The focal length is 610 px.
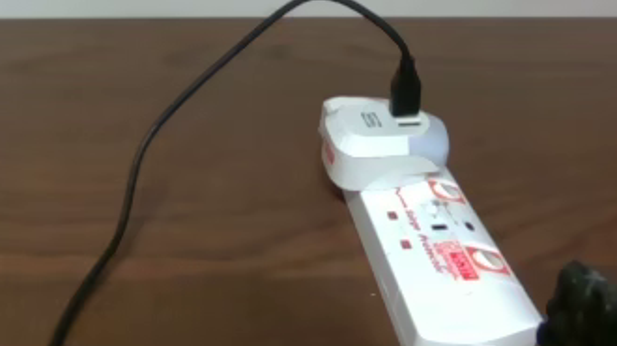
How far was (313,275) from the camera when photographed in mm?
331

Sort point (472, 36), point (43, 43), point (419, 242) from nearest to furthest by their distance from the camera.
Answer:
1. point (419, 242)
2. point (43, 43)
3. point (472, 36)

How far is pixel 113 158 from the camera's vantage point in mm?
395

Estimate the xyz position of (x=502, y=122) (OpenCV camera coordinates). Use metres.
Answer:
(0.144, -0.040, 0.481)

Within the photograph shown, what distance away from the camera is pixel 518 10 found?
0.673 metres

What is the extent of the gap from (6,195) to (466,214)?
0.886 ft

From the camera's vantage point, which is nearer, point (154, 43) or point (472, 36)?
point (154, 43)

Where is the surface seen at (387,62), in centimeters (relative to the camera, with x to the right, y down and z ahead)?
(6.9, -9.9, 54.8)

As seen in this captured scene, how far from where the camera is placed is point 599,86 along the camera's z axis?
0.546 metres

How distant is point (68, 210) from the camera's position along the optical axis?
35.0 centimetres

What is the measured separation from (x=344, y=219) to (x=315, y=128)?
101 mm

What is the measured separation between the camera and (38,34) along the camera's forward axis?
537mm

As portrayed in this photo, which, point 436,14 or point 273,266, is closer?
point 273,266

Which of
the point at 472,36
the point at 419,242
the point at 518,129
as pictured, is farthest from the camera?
the point at 472,36

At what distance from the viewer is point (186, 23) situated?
58.5 cm

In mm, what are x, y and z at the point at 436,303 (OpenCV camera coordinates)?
(56, 58, 292)

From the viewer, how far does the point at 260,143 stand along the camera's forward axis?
0.427m

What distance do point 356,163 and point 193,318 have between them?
0.121 metres

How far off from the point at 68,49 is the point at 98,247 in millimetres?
262

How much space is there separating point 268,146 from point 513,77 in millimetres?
246

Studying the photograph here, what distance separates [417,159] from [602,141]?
0.647ft

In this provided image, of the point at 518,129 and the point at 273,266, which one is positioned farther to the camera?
the point at 518,129

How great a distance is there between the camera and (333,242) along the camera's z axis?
35.3 centimetres
